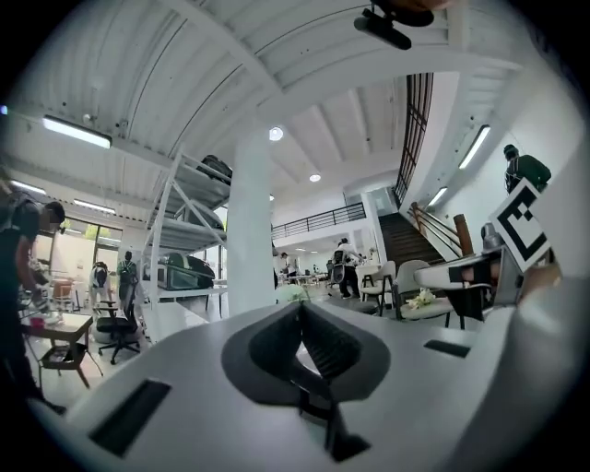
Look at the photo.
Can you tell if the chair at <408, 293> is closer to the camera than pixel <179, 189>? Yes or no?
no
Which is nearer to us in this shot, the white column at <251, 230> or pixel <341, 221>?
the white column at <251, 230>
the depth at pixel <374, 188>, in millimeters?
~6278 millimeters
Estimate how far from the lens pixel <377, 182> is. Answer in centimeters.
~619.8 centimeters
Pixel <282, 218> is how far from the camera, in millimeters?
~8037 millimeters
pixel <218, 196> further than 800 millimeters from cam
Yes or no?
yes
